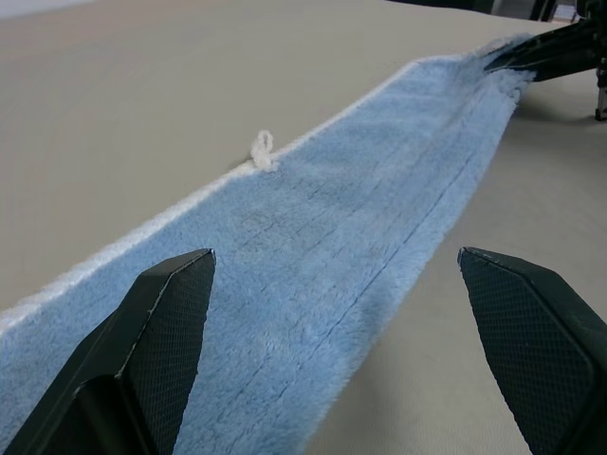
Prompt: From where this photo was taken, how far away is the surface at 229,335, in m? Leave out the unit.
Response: 0.119

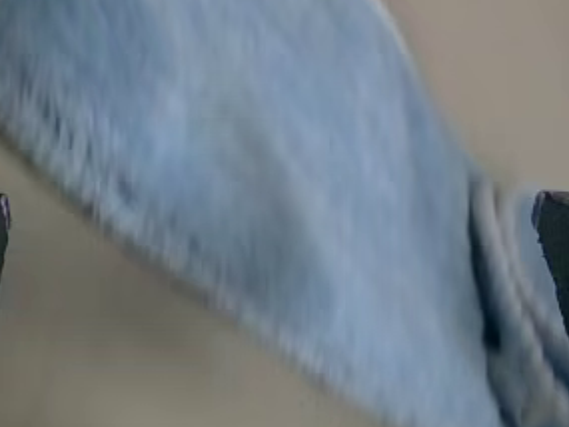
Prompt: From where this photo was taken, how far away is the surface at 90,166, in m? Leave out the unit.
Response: 0.103

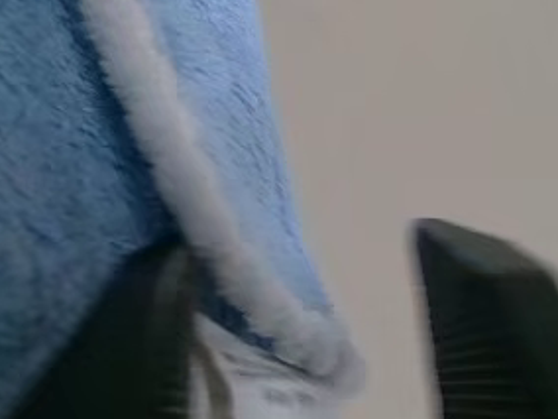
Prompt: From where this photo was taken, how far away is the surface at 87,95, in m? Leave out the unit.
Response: 0.093

